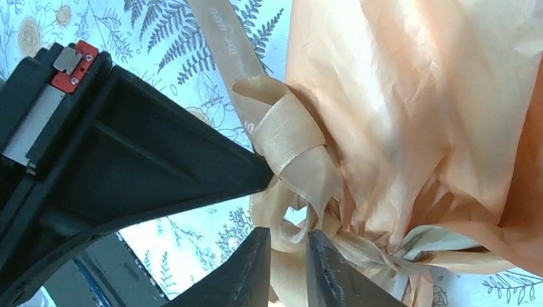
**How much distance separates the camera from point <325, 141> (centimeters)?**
17.9 cm

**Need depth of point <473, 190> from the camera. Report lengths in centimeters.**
15.7 cm

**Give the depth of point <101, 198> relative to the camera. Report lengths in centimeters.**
16.9 cm

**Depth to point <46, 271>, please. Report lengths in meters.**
0.165 m

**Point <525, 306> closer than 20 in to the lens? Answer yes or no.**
Yes

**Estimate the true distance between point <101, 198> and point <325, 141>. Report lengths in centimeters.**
9.1 cm

